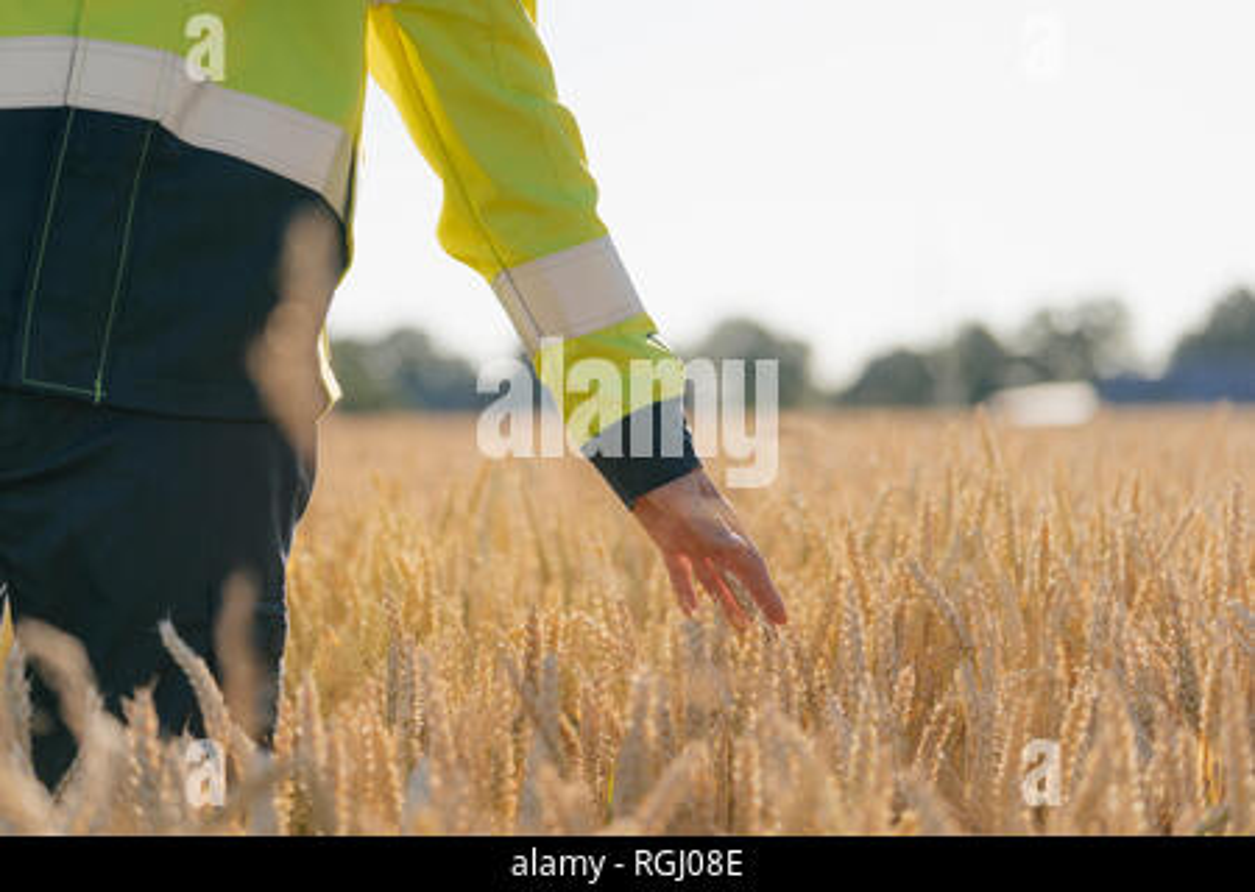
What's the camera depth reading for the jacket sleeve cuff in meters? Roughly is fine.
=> approximately 1.9 m
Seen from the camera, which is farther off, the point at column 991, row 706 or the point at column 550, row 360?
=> the point at column 550, row 360
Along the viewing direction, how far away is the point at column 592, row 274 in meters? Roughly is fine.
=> approximately 2.0 m
